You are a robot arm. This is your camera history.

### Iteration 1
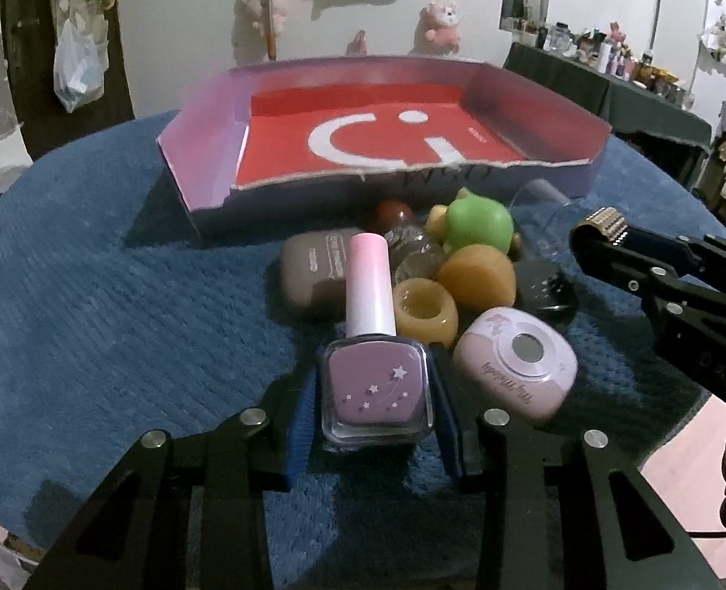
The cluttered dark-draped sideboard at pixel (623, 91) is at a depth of 81.4 centimeters.
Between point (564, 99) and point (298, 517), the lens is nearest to point (298, 517).
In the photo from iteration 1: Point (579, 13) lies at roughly 105.8 centimeters from the camera.

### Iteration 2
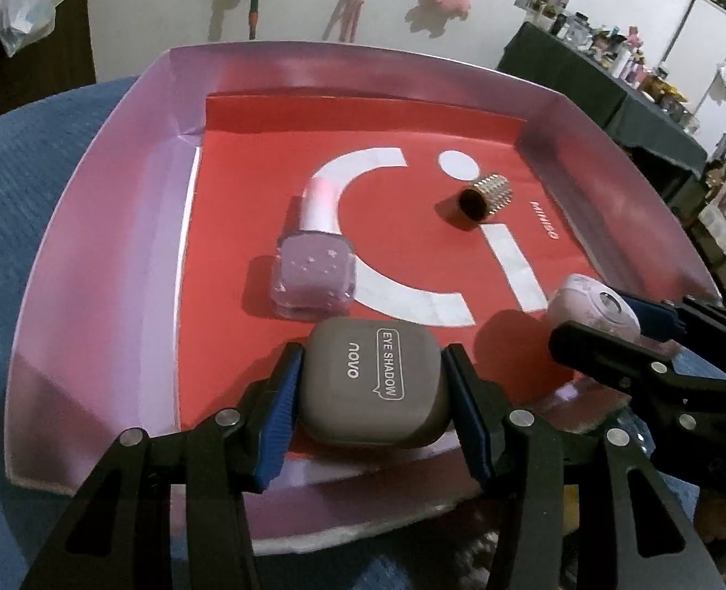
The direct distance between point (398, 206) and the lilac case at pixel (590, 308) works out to 12.3 centimeters.

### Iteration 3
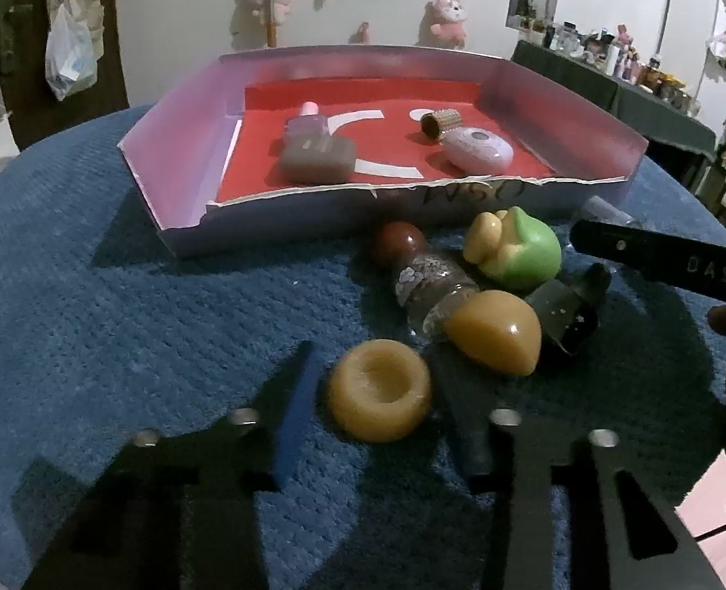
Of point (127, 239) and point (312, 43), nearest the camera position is point (127, 239).

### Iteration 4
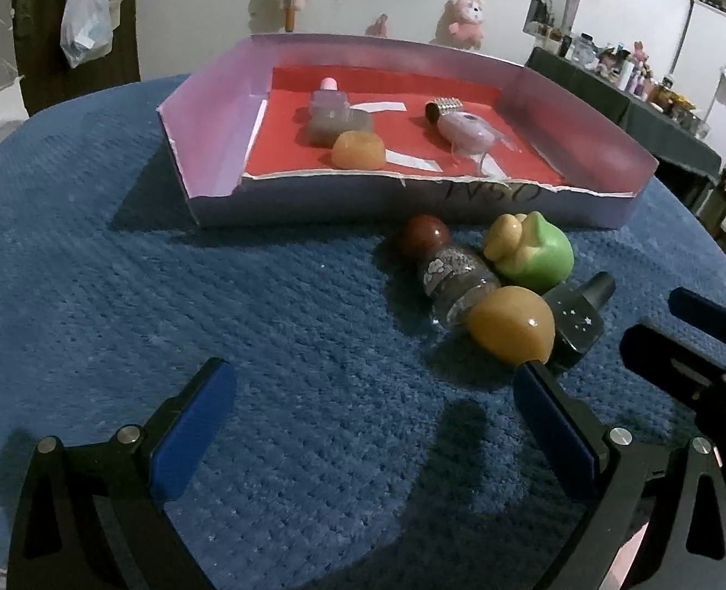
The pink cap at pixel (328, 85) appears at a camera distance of 28.1 centimeters.
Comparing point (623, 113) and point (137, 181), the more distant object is point (623, 113).
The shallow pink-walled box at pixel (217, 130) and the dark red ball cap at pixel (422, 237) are 15.5 centimeters apart.

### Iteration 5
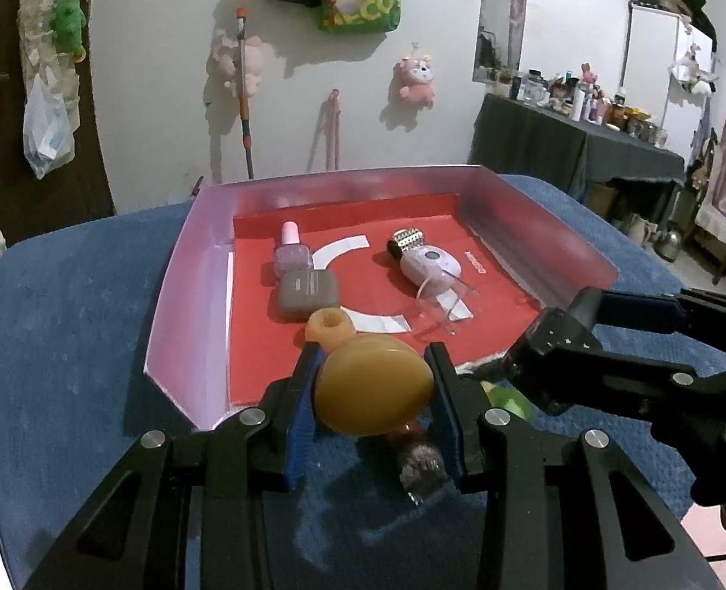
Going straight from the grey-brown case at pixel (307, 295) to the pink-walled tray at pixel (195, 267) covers 9.7 centimeters.

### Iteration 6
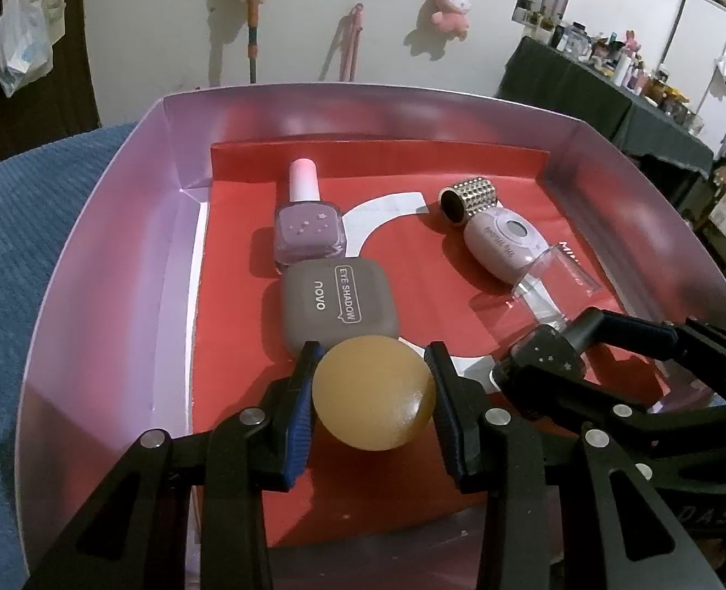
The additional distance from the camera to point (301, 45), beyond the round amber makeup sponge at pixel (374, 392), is 89.8 centimeters.
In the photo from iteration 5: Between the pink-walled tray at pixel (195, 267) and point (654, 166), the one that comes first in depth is the pink-walled tray at pixel (195, 267).
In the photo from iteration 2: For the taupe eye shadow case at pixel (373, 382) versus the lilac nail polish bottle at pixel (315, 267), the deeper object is the lilac nail polish bottle.
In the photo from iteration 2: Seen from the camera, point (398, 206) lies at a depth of 19.7 centimeters.
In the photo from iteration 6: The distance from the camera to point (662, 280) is 17.0 centimeters.
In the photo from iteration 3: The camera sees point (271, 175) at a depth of 21.3 centimeters.
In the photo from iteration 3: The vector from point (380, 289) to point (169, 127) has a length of 15.4 centimeters.
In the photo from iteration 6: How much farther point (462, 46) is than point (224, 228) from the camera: 92.6 centimeters.
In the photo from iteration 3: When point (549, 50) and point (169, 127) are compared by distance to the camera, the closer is point (169, 127).
